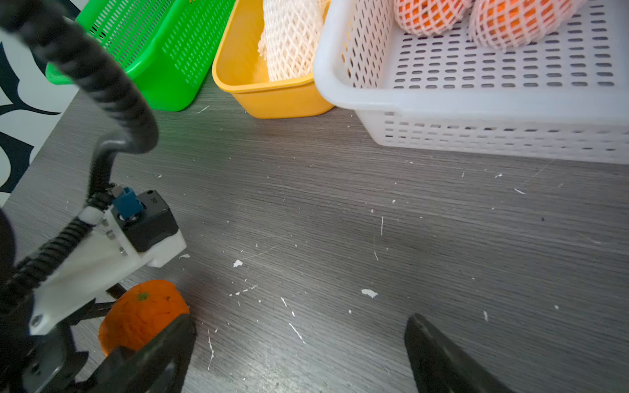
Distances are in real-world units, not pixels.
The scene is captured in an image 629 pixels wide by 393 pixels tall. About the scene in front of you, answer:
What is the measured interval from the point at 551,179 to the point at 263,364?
27.5 cm

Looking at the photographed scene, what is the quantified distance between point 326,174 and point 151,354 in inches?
7.72

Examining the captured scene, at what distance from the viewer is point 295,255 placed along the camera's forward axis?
219 mm

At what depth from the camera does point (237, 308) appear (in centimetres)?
22.1

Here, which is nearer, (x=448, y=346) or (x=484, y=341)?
(x=448, y=346)

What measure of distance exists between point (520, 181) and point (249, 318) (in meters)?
0.261

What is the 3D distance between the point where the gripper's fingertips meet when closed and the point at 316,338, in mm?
112

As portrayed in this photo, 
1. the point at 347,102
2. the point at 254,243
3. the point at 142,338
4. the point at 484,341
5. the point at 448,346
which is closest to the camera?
the point at 448,346

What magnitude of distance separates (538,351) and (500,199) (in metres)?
0.098

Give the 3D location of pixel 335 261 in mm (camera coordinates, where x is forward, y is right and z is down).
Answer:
(204, 31, 54)

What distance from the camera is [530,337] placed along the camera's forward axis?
0.146 m

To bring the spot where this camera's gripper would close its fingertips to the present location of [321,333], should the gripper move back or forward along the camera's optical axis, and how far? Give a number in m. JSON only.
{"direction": "forward", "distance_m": 0.093}

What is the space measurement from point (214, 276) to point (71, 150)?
1.514ft

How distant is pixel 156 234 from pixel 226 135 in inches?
7.06

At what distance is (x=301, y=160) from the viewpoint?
254 millimetres

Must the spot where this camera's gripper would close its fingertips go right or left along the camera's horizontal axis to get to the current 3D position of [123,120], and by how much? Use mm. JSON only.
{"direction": "left", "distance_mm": 67}

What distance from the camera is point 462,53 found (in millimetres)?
228

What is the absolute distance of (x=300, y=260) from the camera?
0.216 meters

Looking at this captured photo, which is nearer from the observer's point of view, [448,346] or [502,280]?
[448,346]

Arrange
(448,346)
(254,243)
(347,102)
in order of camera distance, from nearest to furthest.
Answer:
(448,346), (347,102), (254,243)

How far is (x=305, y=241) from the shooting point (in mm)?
221

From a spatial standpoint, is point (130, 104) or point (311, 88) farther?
point (311, 88)

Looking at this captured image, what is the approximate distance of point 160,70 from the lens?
11.24 inches

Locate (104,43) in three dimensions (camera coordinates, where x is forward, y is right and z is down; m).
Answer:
(0.402, -0.361, -0.264)

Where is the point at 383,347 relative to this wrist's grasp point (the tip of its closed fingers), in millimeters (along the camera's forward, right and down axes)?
(76, 62, 57)

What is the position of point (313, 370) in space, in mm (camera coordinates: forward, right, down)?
(181, 9, 133)

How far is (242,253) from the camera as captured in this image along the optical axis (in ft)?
0.786
